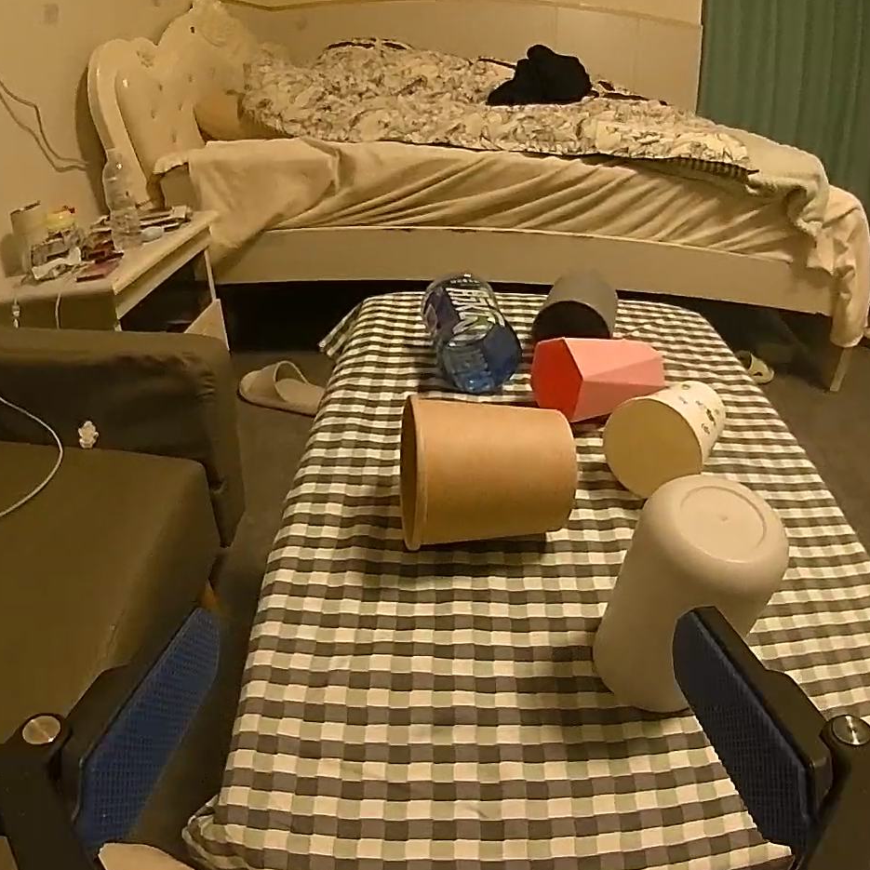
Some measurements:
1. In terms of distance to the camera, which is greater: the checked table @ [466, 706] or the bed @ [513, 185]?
the bed
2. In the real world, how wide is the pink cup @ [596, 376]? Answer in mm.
about 62 mm
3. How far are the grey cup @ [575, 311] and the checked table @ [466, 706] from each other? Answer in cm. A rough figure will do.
about 33 cm
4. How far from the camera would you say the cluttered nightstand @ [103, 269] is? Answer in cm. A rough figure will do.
about 88 cm
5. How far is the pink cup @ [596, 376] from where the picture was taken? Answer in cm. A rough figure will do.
about 40 cm
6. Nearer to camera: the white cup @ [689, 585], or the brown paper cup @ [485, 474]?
the white cup
